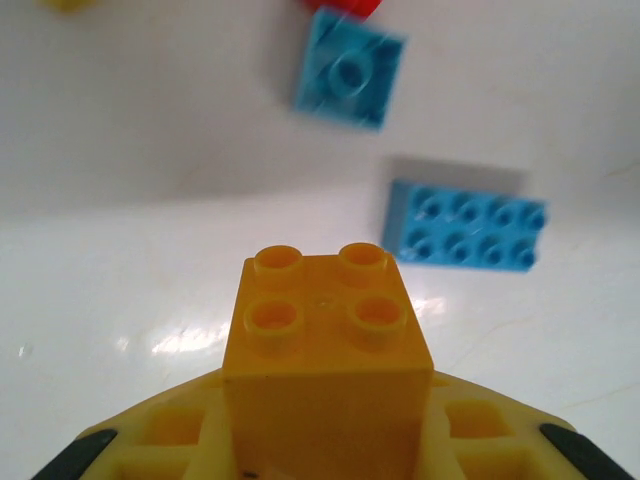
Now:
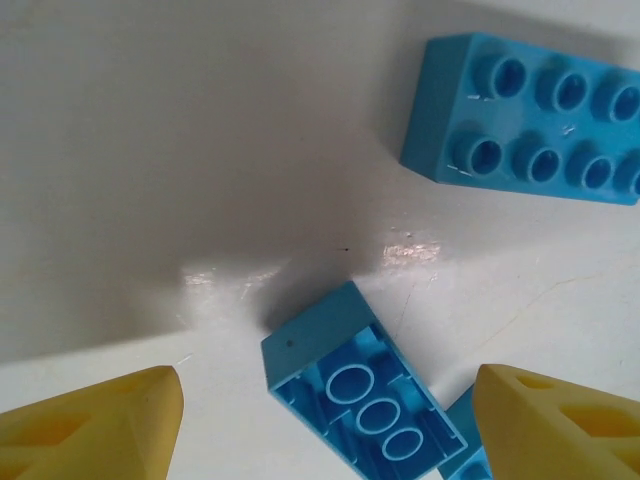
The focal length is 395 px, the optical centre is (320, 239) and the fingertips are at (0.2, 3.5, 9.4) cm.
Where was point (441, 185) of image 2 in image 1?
[405, 263]
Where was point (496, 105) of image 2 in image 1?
[431, 220]
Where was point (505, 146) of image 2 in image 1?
[439, 241]
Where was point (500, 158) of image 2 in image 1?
[435, 248]
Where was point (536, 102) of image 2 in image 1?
[455, 217]
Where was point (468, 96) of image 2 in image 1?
[414, 216]
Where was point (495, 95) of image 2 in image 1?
[429, 216]
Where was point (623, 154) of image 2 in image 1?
[517, 241]
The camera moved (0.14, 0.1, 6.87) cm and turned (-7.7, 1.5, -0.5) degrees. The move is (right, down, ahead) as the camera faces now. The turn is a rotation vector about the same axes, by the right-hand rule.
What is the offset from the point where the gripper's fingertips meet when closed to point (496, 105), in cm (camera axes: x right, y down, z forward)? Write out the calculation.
Same point in image 1: (431, 220)
Lens distortion: small
With the camera's turn undone = (431, 220) rotated by (7.7, -1.5, 0.5) degrees = (422, 167)
Disparity in x = 422 - 496 = -74 px
Pixels from centre = 422 - 320 = 102 px
Depth = (focal length * move right - pixels from centre * move ahead) / disparity = (395 * 0.14 - 102 * 6.87) / (-74) = (55.3 - 700.74) / (-74) = -645.44 / (-74) = 8.7 cm
Right of the camera = (x - centre x) * depth / focal length = (496 - 320) * 8.7 / 395 = 3.9 cm
Down from the camera = (y - centre y) * depth / focal length = (105 - 239) * 8.7 / 395 = -3.0 cm
Offset = (right, down, depth) - fingertips = (3.9, -3.0, 8.7) - (0.2, 3.5, 9.4) = (3.7, -6.5, -0.7) cm
Between the fingers? no
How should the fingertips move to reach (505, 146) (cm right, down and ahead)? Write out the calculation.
Same point in image 1: (439, 241)
Lens distortion: small
With the camera's turn undone = (439, 241) rotated by (7.7, -1.5, 0.5) degrees = (429, 189)
Disparity in x = 429 - 505 = -76 px
Pixels from centre = 429 - 320 = 109 px
Depth = (focal length * move right - pixels from centre * move ahead) / disparity = (395 * 0.14 - 109 * 6.87) / (-76) = (55.3 - 748.83) / (-76) = -693.53 / (-76) = 9.1 cm
Right of the camera = (x - centre x) * depth / focal length = (505 - 320) * 9.1 / 395 = 4.3 cm
Down from the camera = (y - centre y) * depth / focal length = (146 - 239) * 9.1 / 395 = -2.1 cm
Offset = (right, down, depth) - fingertips = (4.3, -2.1, 9.1) - (0.2, 3.5, 9.4) = (4.1, -5.6, -0.3) cm
Between the fingers? no
